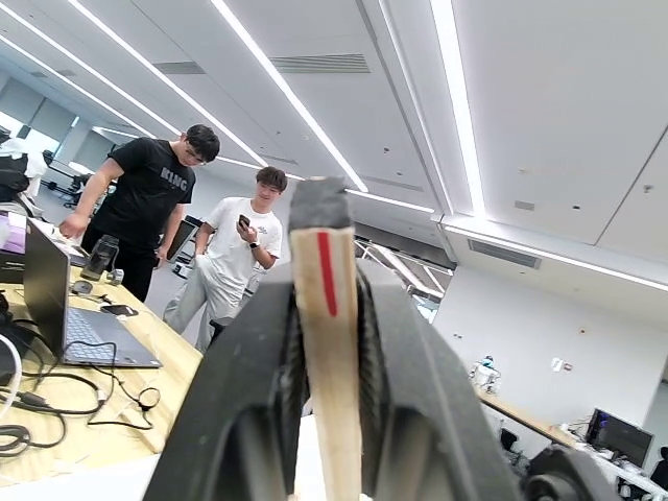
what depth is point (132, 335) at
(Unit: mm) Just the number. 962
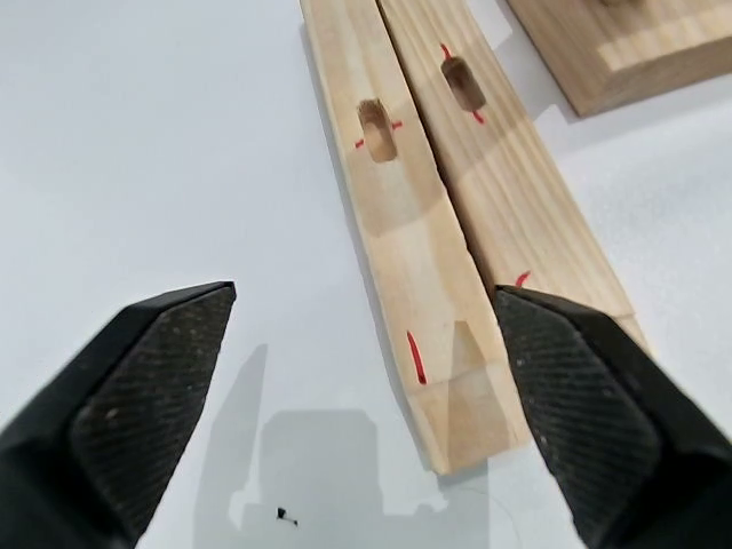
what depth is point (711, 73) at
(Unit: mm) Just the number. 149
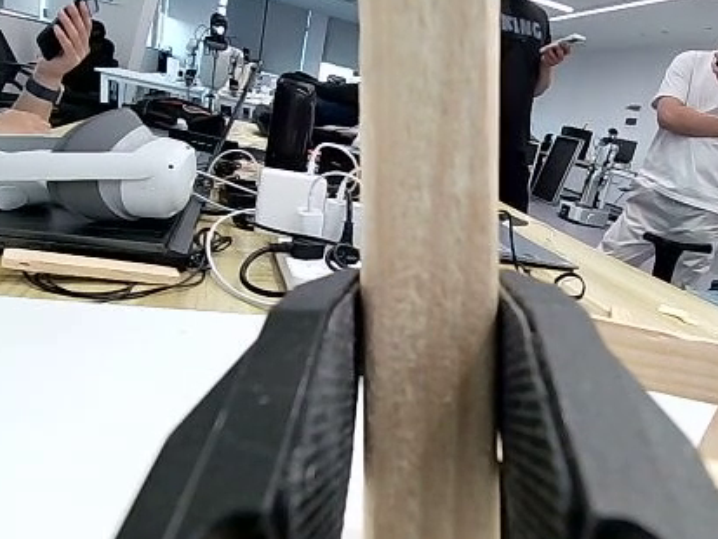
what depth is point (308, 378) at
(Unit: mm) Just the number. 67
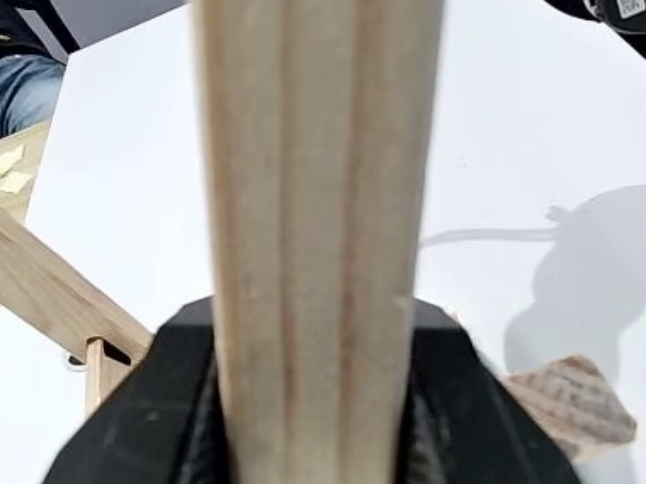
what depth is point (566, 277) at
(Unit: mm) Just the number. 383
